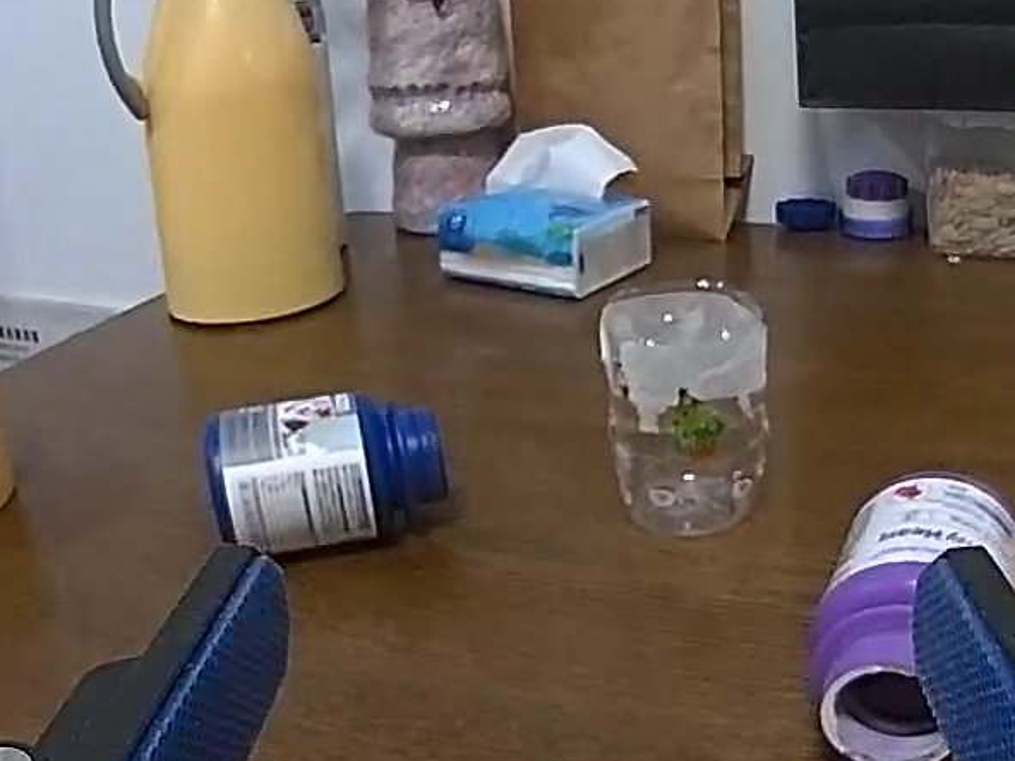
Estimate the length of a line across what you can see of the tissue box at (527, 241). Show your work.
True size ≈ 16.2 cm
Edges: (438, 235), (650, 251)
Size in the image = √((650 − 438)² + (251 − 235)²) = 213 px
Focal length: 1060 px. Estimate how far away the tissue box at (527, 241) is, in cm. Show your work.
Distance from the camera = focal length × true size ÷ size in the image = 1060 × 16.2 ÷ 213 = 80.6 cm
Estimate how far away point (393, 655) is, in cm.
36.4
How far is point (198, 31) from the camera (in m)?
0.689
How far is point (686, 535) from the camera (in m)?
0.437
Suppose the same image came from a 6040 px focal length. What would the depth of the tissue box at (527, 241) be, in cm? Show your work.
Distance from the camera = focal length × true size ÷ size in the image = 6040 × 16.2 ÷ 213 = 459.4 cm
